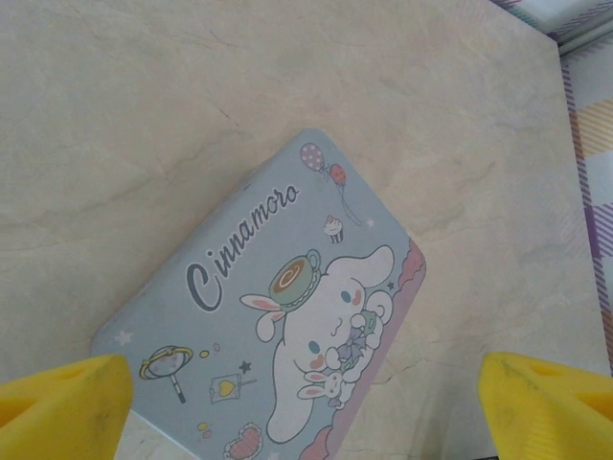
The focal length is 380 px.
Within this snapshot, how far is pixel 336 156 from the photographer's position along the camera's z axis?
0.229 meters

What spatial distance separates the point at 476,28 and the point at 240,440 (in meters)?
0.552

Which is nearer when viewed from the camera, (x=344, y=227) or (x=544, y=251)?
(x=344, y=227)

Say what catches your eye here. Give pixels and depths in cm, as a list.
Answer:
- tin (287,278): 19.8 cm

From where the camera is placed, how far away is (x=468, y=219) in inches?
16.46

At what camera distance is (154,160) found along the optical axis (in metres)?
0.245

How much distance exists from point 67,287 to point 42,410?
0.553 ft

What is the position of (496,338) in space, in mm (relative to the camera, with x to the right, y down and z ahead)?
(216, 119, 413)

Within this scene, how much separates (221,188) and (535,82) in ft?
1.785

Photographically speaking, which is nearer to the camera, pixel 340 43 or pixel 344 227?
pixel 344 227

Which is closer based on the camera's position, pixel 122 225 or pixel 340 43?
pixel 122 225

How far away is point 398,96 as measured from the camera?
38.7cm

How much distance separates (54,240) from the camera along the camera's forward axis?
20.9cm

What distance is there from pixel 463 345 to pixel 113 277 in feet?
1.083

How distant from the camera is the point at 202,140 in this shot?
0.265 metres

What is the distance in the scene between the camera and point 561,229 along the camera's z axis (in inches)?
21.08

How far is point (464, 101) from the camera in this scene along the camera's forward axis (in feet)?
1.475

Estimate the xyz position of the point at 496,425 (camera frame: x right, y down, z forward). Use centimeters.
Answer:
(4.6, 4.5, 8.7)
